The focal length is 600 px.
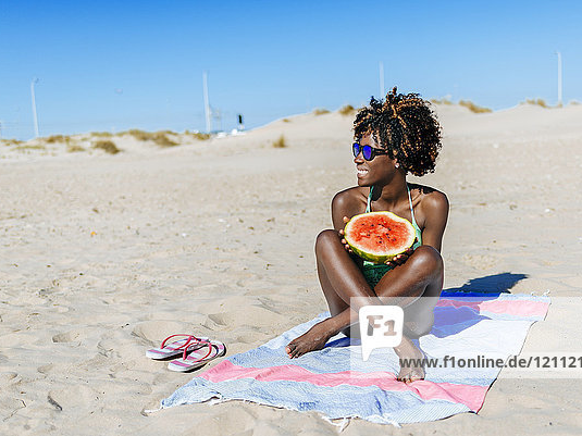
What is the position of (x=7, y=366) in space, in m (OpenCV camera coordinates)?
(-1.61, 0.85, 3.41)

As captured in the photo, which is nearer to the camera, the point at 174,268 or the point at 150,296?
the point at 150,296

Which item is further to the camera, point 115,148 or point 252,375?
point 115,148

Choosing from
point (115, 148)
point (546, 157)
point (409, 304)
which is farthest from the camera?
point (115, 148)

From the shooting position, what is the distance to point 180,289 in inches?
202

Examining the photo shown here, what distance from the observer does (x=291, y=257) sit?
6254mm

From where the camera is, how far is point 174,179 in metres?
14.8

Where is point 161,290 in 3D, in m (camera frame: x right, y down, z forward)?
(-1.10, 0.62, 5.12)

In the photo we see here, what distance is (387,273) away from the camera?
10.9ft

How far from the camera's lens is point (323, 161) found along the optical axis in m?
17.6

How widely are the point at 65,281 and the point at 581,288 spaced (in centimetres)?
435

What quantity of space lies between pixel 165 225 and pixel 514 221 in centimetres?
467

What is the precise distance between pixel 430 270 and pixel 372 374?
2.04 feet

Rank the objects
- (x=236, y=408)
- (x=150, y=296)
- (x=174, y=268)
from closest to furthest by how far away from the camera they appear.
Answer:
(x=236, y=408), (x=150, y=296), (x=174, y=268)

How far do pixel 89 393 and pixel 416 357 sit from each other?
168 centimetres

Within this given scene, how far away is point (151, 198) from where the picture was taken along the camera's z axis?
463 inches

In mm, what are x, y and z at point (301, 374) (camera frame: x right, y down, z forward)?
(57, 817, 3153)

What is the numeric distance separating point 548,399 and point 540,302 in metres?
1.44

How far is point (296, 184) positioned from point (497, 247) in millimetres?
6935

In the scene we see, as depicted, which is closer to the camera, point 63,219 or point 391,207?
point 391,207

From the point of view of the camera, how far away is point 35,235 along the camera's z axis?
26.4 ft

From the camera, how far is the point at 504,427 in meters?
2.59

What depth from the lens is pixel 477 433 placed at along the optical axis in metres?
2.56
